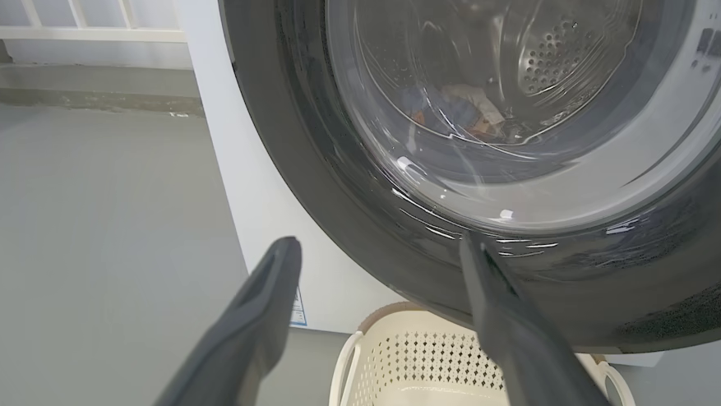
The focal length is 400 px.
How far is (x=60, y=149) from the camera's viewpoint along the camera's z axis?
1.10 m

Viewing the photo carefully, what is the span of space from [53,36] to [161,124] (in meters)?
0.41

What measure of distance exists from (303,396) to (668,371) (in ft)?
1.65

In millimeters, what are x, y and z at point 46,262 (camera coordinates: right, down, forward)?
(-572, 108, 764)

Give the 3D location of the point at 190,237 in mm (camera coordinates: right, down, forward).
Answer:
(-331, 66, 812)

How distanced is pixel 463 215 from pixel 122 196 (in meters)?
0.81

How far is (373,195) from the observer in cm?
40.0

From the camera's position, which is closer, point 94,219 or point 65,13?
point 94,219

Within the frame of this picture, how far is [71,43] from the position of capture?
1198mm

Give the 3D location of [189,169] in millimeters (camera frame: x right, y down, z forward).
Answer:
(-413, -81, 994)

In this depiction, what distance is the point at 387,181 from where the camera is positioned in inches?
15.86

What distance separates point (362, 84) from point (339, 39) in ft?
0.15

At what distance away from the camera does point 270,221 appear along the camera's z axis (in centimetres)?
49.0

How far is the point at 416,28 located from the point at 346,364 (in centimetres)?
33.8

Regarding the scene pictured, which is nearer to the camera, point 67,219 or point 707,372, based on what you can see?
point 707,372

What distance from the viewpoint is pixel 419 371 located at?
0.54 meters

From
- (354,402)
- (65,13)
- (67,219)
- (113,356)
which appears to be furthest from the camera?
(65,13)

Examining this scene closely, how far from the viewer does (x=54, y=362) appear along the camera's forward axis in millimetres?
602

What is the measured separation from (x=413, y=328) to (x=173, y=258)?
1.591ft

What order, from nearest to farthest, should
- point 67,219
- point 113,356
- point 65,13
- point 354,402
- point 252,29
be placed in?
point 252,29
point 354,402
point 113,356
point 67,219
point 65,13

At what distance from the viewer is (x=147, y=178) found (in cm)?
96.9

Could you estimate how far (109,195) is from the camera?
0.92m

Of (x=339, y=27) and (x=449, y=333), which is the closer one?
(x=339, y=27)
